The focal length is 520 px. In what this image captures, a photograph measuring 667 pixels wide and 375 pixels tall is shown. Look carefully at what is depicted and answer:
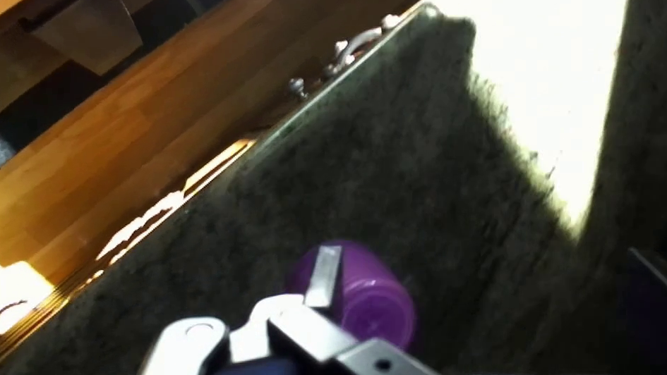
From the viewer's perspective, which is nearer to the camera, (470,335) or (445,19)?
(445,19)

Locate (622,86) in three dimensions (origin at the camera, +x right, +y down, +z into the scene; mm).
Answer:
(248, -87, 428)

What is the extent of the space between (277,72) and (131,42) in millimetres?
407

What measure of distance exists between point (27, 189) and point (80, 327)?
96.7 cm

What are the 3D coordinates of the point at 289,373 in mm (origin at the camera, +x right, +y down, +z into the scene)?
(-9, 40, 111)

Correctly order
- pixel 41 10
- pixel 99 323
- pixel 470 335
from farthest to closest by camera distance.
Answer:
pixel 41 10 > pixel 470 335 > pixel 99 323

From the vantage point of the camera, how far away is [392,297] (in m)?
0.300

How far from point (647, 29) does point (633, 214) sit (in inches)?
6.36

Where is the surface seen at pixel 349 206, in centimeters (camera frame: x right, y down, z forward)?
(1.2, 1.4, 38.0)

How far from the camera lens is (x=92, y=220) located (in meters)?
1.221

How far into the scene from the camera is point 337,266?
14.5cm

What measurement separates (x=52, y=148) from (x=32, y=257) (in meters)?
0.245

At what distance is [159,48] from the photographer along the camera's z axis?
1210mm

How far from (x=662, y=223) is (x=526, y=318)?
0.538 feet

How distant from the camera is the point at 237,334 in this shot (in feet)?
0.388

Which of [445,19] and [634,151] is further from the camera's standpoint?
[634,151]

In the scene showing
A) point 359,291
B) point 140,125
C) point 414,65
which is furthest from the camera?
point 140,125

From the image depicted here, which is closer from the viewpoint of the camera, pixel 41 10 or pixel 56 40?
pixel 41 10

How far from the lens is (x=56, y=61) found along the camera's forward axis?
3.817 ft

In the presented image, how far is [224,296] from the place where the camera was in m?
0.365

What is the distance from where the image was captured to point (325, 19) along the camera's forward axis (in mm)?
1302

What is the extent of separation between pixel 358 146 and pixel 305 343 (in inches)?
10.99

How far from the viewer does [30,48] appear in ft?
3.761
